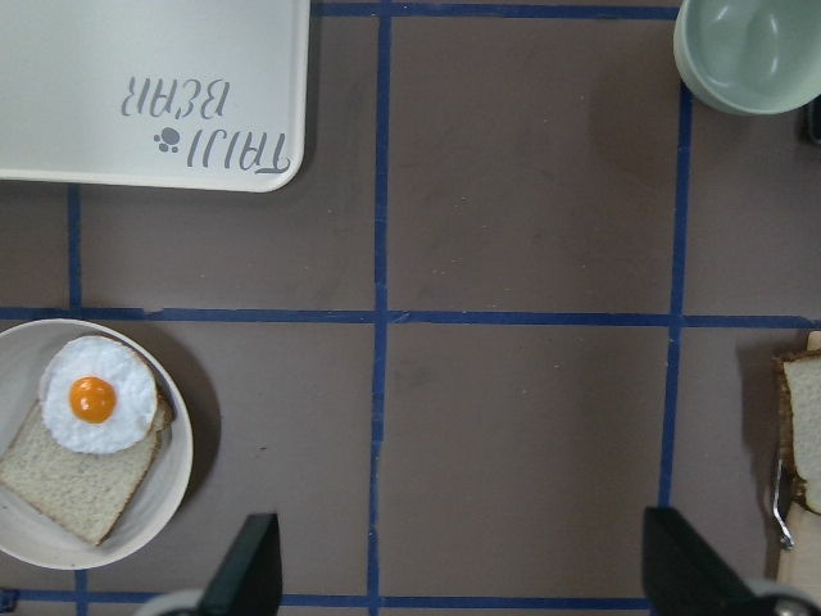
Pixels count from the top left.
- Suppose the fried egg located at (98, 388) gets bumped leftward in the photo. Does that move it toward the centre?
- no
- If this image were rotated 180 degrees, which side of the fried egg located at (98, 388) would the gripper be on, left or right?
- left
